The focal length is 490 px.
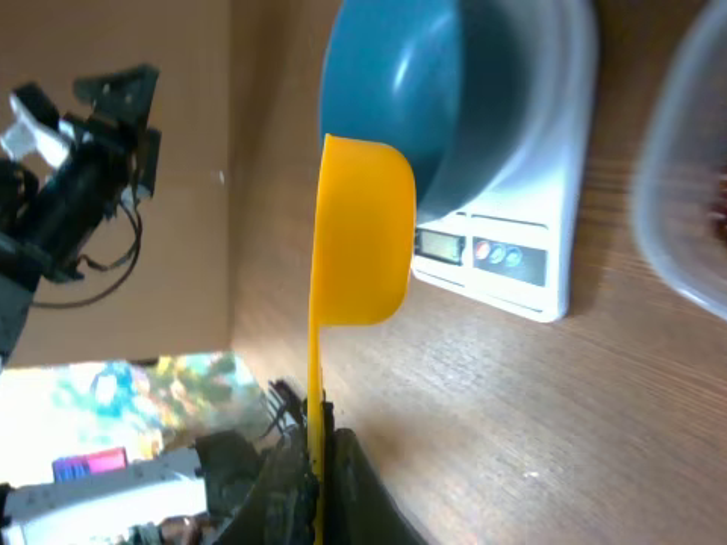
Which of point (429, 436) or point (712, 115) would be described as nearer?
point (712, 115)

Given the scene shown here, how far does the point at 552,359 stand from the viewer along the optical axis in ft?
1.078

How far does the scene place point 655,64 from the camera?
0.262m

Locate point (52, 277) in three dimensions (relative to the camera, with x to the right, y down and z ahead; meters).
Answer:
(-0.272, 0.005, 0.409)

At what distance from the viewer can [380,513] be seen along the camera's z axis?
0.062 meters

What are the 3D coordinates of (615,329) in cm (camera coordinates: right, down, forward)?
(14.2, 3.2, 28.8)

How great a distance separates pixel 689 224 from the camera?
25.2 cm

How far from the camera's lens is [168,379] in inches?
106.01

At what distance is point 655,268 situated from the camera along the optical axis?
0.268 meters

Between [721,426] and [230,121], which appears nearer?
[721,426]

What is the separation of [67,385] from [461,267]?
2682 mm

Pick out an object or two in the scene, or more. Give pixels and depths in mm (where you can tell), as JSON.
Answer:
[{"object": "container", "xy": [695, 227], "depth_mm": 250}, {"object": "scoop", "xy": [362, 227]}, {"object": "bowl", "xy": [455, 91]}]

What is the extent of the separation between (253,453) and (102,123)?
0.391 m

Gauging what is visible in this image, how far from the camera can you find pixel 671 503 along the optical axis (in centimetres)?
26.7

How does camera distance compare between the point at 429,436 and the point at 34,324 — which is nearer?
the point at 429,436

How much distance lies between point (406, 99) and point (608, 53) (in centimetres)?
14.2

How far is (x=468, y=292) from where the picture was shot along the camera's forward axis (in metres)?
0.374

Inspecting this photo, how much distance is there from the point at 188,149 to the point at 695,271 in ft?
3.192
